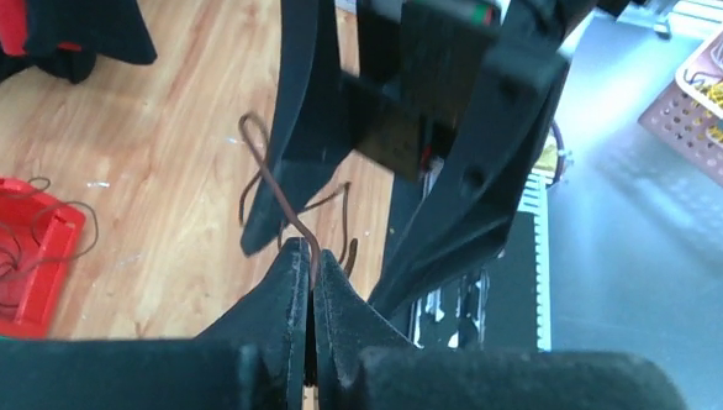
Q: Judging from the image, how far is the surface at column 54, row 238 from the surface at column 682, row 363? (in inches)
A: 23 in.
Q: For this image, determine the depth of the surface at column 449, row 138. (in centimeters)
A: 24 cm.
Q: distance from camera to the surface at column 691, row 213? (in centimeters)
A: 62 cm.
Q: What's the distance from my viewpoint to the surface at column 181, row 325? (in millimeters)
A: 466 mm.
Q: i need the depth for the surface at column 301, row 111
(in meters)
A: 0.22 m.
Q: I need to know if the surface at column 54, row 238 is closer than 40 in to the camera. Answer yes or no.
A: Yes.
